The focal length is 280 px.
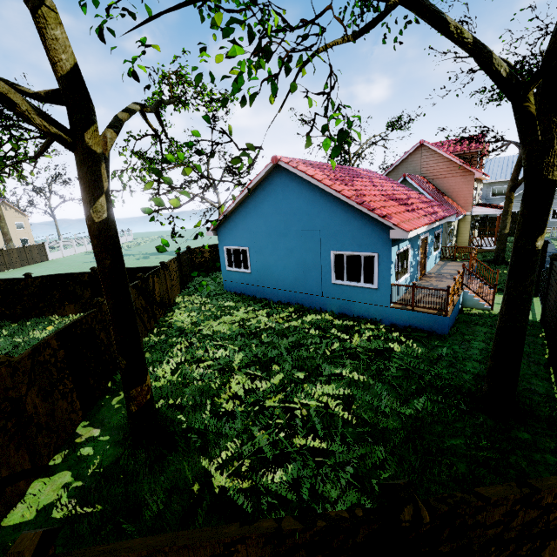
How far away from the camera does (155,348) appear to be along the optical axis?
1054 centimetres

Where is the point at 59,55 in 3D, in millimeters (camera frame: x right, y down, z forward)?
(-3121, -3183, 3971)

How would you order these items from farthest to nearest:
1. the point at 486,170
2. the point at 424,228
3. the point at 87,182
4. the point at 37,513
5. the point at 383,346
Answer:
the point at 486,170 → the point at 424,228 → the point at 383,346 → the point at 37,513 → the point at 87,182

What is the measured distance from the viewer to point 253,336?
34.6ft

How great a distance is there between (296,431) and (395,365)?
3.63m

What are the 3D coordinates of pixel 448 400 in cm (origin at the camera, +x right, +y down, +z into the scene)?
(413, 297, 676)

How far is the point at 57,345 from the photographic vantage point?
6.40 meters

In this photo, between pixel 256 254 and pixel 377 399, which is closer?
pixel 377 399

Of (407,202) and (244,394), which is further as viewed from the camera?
(407,202)

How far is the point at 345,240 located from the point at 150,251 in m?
35.9

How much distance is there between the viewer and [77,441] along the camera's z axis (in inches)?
250

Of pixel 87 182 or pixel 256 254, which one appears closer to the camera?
pixel 87 182

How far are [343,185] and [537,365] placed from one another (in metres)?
8.60

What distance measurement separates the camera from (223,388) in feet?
25.0

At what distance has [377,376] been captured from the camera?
301 inches

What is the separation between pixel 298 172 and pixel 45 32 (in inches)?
349

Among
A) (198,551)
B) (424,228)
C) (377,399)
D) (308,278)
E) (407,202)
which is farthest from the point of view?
(407,202)

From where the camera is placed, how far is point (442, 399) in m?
6.70

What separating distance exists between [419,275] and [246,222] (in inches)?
369

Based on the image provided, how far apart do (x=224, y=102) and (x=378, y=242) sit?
8.51 meters

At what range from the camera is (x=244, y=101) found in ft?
10.3

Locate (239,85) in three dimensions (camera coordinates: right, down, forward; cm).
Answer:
(-37, -186, 269)

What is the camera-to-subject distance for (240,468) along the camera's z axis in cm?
557
